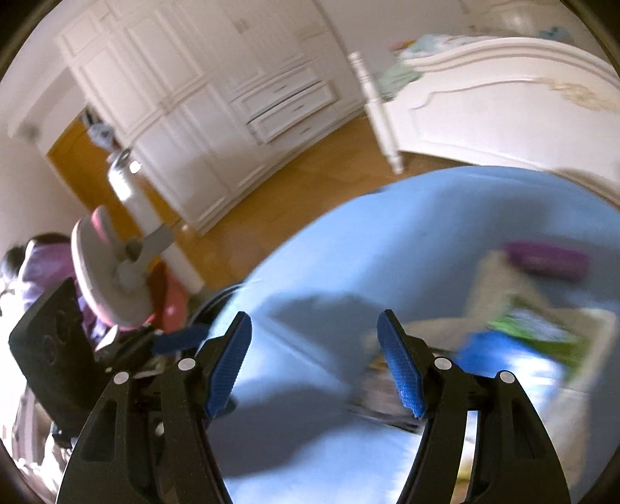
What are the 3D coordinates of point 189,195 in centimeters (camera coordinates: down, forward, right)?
(-51.6, 172.0, -99.2)

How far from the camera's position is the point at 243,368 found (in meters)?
0.213

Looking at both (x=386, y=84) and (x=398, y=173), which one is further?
(x=398, y=173)

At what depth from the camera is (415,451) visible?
11.1 cm

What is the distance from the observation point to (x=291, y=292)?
250 mm

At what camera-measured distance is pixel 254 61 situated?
4.833 ft

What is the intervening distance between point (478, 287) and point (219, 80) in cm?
210.3

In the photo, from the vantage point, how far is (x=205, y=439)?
0.046 meters

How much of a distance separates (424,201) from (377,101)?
99.9cm

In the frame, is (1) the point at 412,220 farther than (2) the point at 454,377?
Yes

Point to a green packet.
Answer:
(535, 333)

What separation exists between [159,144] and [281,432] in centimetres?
196.7

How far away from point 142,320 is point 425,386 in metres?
0.810

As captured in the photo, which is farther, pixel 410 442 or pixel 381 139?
pixel 381 139

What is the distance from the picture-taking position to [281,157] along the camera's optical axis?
2007 mm

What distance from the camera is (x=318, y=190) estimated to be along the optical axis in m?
1.503

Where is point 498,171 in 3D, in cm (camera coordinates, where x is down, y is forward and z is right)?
(-10.5, 21.1, 22.6)

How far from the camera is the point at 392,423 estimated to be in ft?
0.433
